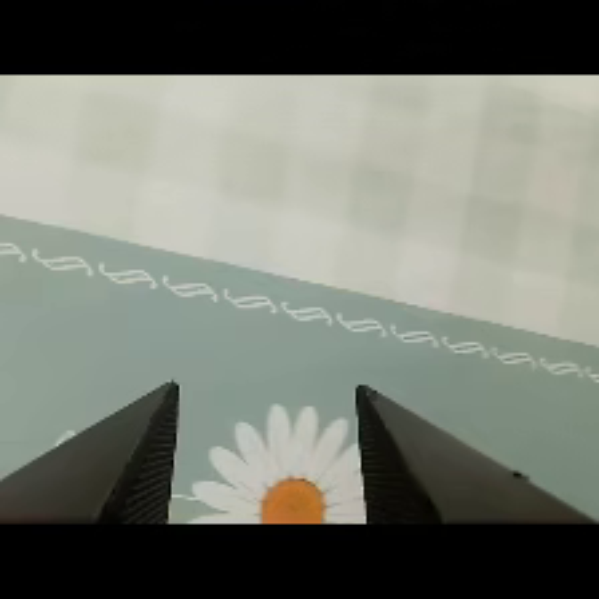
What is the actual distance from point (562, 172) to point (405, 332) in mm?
155

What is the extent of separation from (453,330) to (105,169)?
226 millimetres

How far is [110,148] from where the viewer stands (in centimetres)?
35.2

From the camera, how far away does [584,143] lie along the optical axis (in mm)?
425

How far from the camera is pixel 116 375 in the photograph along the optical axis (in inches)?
13.61

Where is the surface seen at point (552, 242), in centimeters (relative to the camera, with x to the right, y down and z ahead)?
(17.7, -4.4, 41.6)

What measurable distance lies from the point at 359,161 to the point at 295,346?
118mm

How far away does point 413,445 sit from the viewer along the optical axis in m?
0.091

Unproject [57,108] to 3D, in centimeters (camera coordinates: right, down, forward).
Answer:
(-12.0, -10.9, 34.7)

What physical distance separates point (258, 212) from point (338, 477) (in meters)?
0.160

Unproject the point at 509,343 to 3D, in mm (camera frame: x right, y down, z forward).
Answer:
(145, 21, 405)

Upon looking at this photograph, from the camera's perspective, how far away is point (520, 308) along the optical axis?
408 millimetres

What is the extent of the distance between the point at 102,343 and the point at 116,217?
69 mm

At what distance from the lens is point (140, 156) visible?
356 millimetres

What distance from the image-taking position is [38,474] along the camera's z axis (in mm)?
78

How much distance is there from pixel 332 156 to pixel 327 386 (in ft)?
0.448

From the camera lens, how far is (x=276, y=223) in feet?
1.224

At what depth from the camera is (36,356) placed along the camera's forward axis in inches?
13.24
